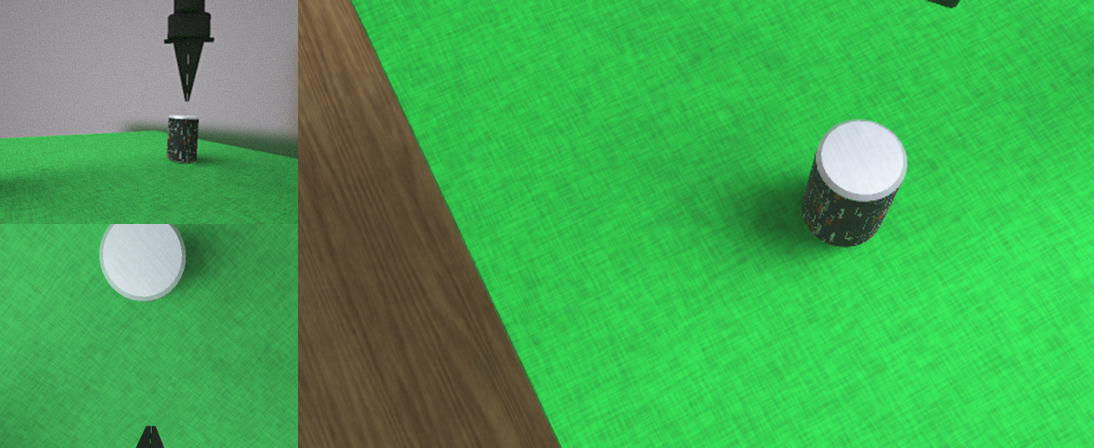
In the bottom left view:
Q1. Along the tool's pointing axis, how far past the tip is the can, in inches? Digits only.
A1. 1.4

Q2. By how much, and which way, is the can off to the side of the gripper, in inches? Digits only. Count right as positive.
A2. -0.3

